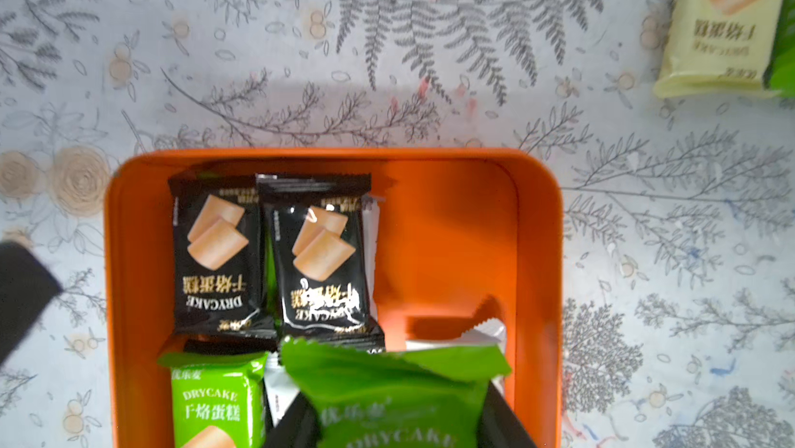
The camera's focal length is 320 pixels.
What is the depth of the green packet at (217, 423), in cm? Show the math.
Actual span ~ 4.4 cm
Edges: (173, 423), (264, 423)
Span in pixels = 264 - 173 = 91 px
Distance = focal length * actual span / span in pixels = 320 * 4.4 / 91 = 15.5 cm
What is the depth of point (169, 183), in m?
0.158
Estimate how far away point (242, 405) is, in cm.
15.5
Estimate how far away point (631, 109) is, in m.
0.177
